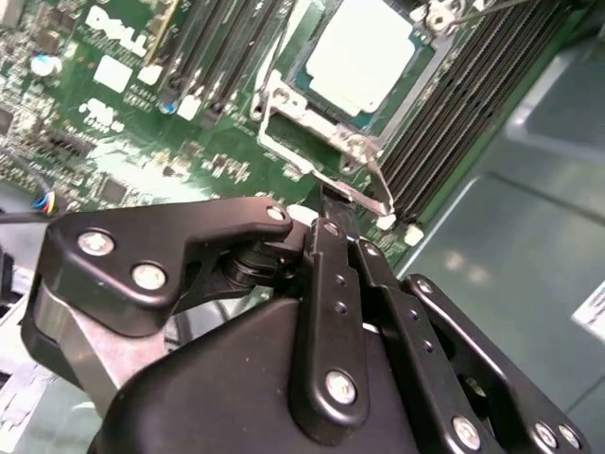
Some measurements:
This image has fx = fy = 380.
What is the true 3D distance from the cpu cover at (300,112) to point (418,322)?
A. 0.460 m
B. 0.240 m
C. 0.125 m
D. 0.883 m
C
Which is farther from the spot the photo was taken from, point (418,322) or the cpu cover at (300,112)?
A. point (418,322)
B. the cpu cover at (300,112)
B
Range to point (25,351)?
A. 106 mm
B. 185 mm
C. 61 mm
B
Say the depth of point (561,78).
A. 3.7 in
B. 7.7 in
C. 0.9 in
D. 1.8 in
B
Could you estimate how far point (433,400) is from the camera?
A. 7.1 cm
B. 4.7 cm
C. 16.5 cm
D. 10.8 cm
A
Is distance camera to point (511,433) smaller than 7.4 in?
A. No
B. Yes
B
